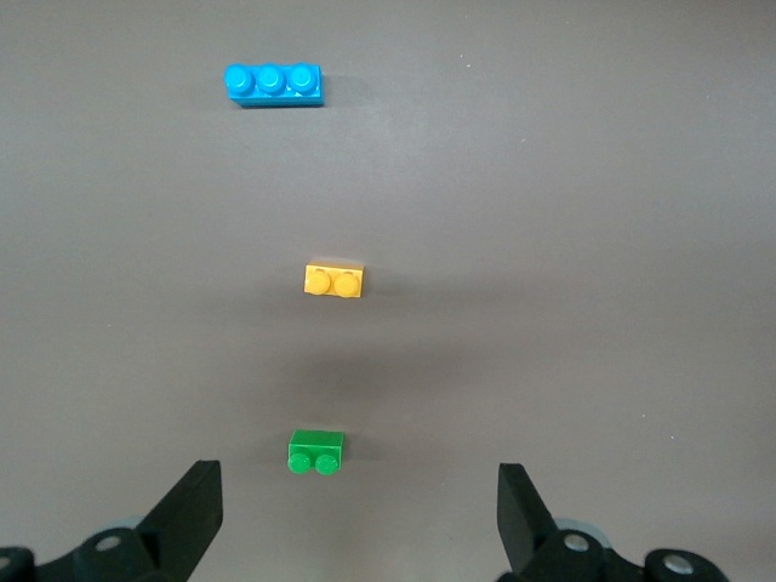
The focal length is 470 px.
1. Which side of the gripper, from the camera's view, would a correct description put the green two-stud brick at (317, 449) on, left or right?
left
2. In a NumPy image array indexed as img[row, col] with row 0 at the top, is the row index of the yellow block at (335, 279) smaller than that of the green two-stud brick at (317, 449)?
yes
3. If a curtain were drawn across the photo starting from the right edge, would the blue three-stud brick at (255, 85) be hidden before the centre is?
no
